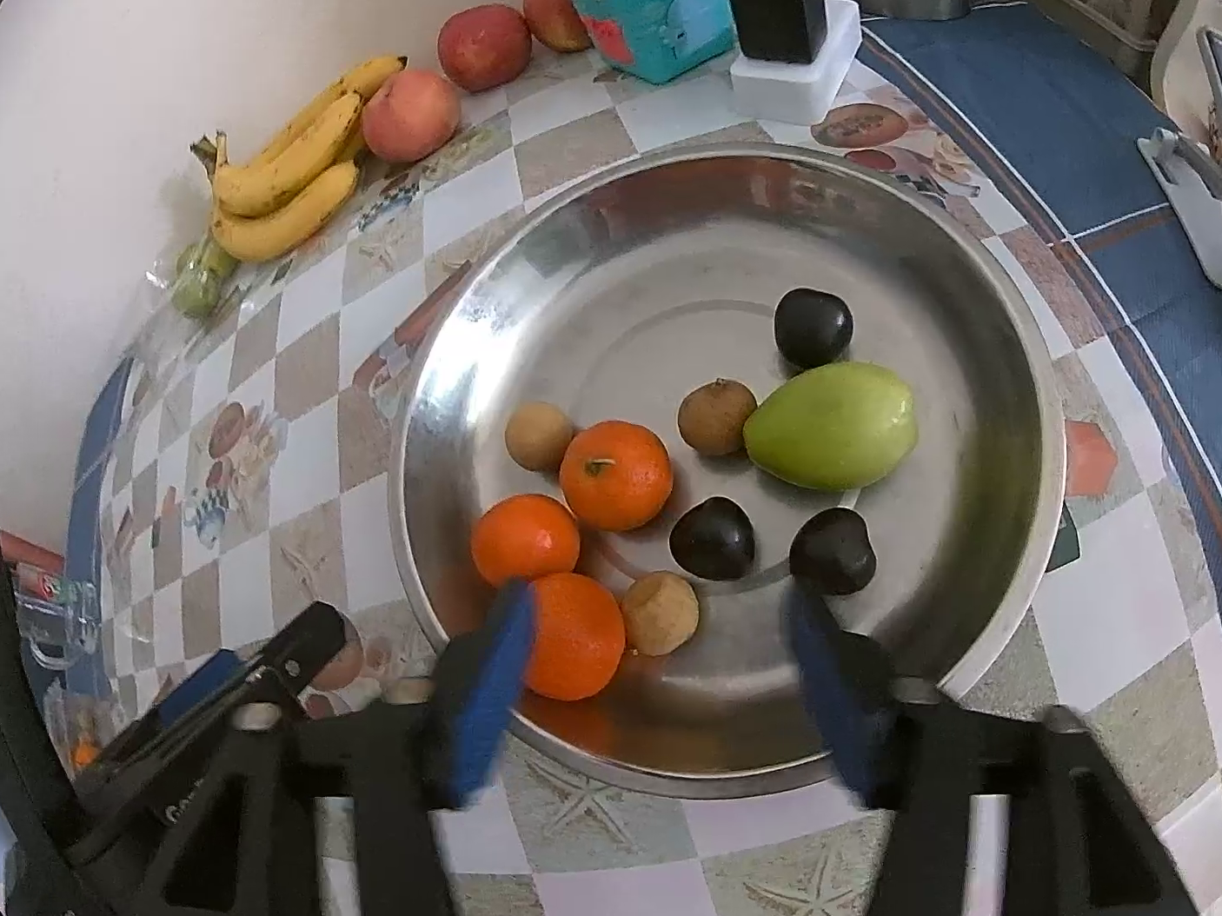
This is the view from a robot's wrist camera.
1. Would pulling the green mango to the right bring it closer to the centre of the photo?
No
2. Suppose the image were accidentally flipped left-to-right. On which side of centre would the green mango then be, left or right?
Left
